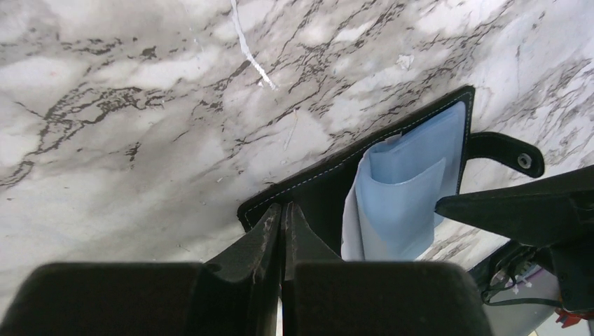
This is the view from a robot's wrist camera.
Q1. For alignment with the metal snap @ <525, 160>, is a left correction of the hand required?
A1. no

Q2. Relative to the TCP, is the card holder @ <318, 188> off to the right?
A2. yes

Q3. Depth to the metal snap @ <525, 160>, please. Round it. Write numbers in words.
A3. nineteen centimetres

